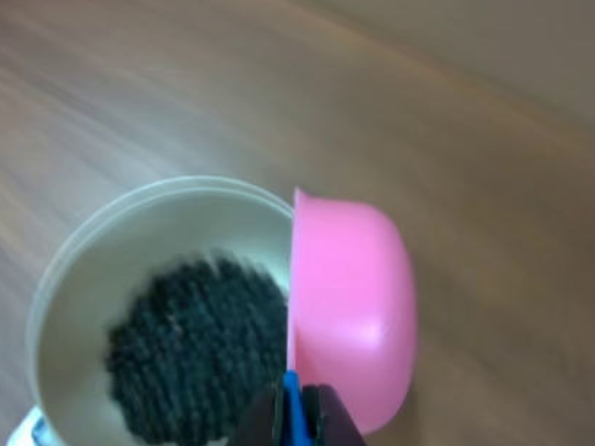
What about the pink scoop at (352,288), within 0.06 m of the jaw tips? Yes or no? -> yes
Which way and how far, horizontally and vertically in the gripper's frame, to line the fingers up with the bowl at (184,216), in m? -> left 0.075 m / down 0.044 m
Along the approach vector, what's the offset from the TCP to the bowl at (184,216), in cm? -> approx. 20.9 cm
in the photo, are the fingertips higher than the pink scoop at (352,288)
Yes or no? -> no
